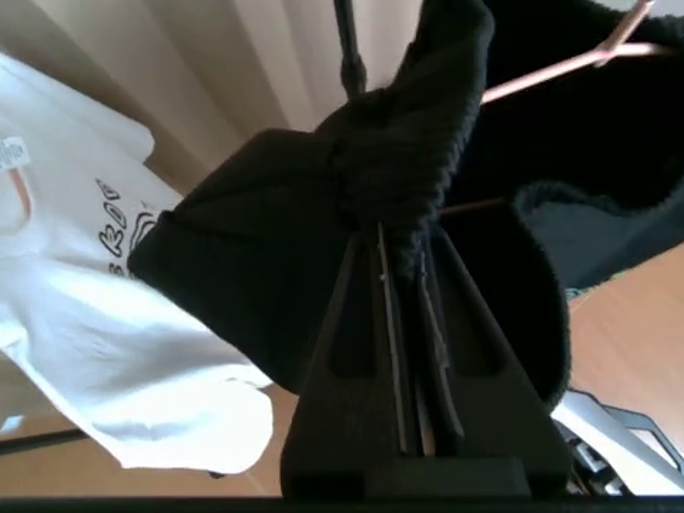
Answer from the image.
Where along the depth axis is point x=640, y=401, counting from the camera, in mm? 1160
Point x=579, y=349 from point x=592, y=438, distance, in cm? 33.4
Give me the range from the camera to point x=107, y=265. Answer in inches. 19.6
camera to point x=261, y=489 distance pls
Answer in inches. 45.5
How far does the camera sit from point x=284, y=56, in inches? 36.7
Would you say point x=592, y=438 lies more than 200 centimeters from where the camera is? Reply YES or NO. NO
